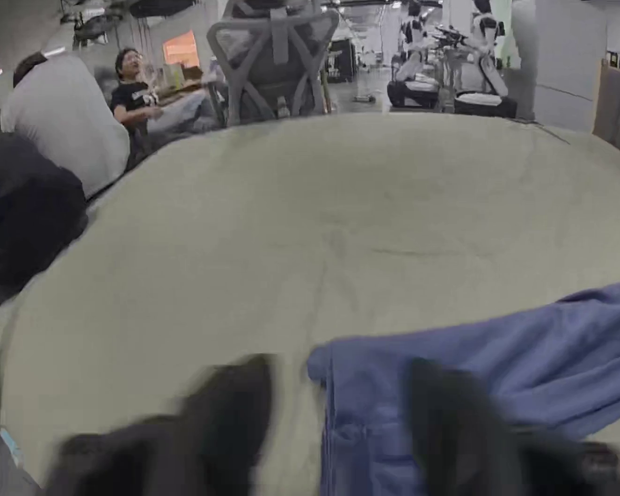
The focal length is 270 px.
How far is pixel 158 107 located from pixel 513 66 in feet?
12.19

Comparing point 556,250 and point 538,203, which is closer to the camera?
point 556,250

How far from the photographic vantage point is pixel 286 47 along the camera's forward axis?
33.32 inches

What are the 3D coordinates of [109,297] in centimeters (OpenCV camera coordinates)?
(-28.9, 7.1, 31.1)

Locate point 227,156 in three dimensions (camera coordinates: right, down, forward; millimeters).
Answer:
(-229, -246, 684)

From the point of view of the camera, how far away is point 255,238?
14.01 inches

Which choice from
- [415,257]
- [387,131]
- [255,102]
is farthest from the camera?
[255,102]

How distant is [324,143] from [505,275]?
535 mm

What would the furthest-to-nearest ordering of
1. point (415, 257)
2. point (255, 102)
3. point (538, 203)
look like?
1. point (255, 102)
2. point (538, 203)
3. point (415, 257)

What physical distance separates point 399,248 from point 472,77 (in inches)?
141.76

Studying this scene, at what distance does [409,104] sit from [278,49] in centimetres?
291.5

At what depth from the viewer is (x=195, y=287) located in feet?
0.98

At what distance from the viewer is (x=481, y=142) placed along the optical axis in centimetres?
55.1

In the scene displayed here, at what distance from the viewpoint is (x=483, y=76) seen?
2.10 meters

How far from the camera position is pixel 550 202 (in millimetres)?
316

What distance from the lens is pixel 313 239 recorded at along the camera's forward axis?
0.33 meters

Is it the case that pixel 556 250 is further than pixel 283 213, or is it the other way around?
pixel 283 213

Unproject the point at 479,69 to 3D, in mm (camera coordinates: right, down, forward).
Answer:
(1795, -1975, 2063)

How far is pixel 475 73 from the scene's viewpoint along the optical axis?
235.7 centimetres

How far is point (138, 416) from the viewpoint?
18.0 cm

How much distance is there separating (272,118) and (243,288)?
3.352ft

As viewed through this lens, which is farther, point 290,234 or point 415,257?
point 290,234

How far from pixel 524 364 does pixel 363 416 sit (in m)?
0.12
